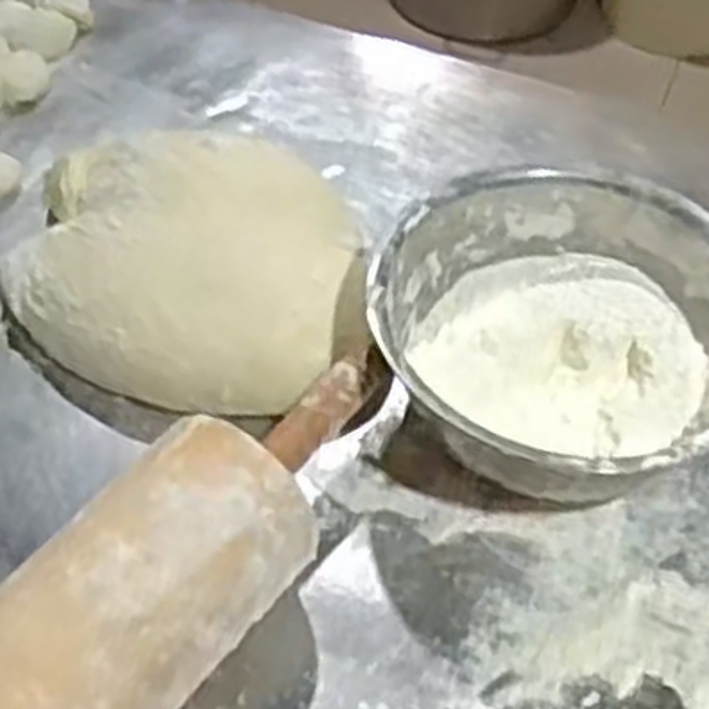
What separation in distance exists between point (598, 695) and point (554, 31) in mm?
1389

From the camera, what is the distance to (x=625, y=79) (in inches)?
67.73

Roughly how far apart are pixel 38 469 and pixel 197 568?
0.142 metres

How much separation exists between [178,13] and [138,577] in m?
0.428

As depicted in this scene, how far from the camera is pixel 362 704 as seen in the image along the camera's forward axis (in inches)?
19.44

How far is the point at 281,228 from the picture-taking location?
0.600m

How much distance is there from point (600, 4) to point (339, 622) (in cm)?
140.0

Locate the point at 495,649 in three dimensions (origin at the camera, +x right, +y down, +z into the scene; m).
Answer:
(0.060, 0.126, 0.511)

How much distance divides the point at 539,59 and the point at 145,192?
1264mm

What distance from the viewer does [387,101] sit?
71.4 centimetres

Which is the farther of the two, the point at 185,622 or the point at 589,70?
the point at 589,70

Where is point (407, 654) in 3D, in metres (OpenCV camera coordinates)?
(0.023, 0.128, 0.509)

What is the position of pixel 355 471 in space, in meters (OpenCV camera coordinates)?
(0.000, 0.055, 0.559)

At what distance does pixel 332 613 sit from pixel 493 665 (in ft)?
0.238

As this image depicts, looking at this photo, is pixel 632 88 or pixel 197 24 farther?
pixel 632 88

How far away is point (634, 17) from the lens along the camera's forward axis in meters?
1.687

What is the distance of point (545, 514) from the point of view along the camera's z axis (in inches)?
21.75

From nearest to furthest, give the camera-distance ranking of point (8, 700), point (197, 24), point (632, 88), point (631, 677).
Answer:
point (8, 700) < point (631, 677) < point (197, 24) < point (632, 88)

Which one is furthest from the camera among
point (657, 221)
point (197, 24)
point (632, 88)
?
point (632, 88)

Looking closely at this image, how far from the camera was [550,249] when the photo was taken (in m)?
0.609

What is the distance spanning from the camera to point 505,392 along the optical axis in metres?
0.570

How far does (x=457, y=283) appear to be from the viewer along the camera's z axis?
59.8 centimetres

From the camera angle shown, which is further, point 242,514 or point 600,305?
point 600,305
